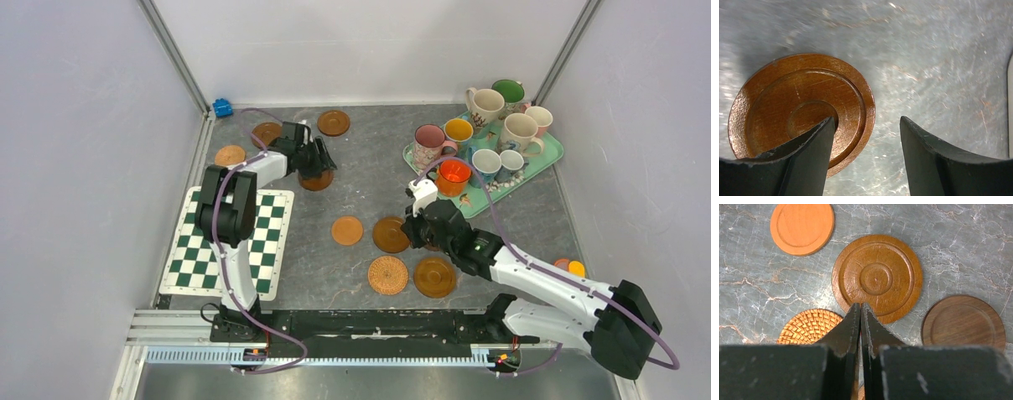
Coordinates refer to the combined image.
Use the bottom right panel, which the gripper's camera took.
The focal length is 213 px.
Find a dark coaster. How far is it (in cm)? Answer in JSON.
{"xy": [963, 322], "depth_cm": 24.0}
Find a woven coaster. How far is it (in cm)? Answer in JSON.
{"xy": [810, 326], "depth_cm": 26.8}
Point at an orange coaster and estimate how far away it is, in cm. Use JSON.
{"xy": [802, 222], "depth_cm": 28.4}
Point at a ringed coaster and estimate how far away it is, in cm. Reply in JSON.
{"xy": [876, 278], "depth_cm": 26.0}
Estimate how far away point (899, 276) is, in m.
0.254
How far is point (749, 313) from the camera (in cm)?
28.8
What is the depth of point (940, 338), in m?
0.242
